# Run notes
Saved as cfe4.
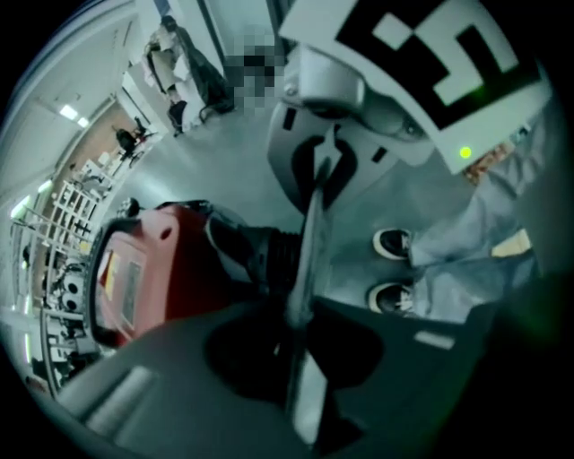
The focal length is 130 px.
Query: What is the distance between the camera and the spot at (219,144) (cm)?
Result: Along the camera's viewing axis, the spot at (219,144) is 92.0 cm out.
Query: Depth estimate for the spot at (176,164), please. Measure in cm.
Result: Along the camera's viewing axis, the spot at (176,164) is 96.2 cm out.
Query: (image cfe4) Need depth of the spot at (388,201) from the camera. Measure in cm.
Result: As far as I can tell, the spot at (388,201) is 51.0 cm from the camera.
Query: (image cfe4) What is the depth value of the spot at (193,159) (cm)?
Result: Measured from the camera, the spot at (193,159) is 92.3 cm away.
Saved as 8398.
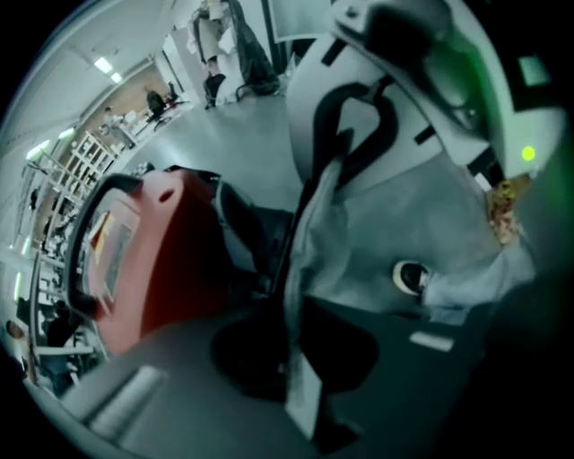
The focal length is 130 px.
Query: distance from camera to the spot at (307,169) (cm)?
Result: The distance between the lens and the spot at (307,169) is 8.0 cm.
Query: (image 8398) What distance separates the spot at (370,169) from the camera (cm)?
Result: Seen from the camera, the spot at (370,169) lies at a depth of 6.3 cm.
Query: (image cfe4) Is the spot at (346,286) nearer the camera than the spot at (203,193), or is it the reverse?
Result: Of the two, the spot at (346,286) and the spot at (203,193), the one nearest the camera is the spot at (346,286).
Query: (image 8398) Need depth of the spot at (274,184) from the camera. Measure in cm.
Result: The camera depth at the spot at (274,184) is 61.9 cm.
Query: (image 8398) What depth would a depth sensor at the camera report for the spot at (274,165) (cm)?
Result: As far as I can tell, the spot at (274,165) is 66.8 cm from the camera.
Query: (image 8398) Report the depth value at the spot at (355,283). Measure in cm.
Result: The distance between the lens and the spot at (355,283) is 41.3 cm.
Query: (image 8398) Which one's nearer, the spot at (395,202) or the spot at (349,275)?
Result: Of the spot at (395,202) and the spot at (349,275), the one in front from the camera's view is the spot at (349,275).
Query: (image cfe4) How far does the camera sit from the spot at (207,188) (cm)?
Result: From the lens, the spot at (207,188) is about 73.1 cm away.
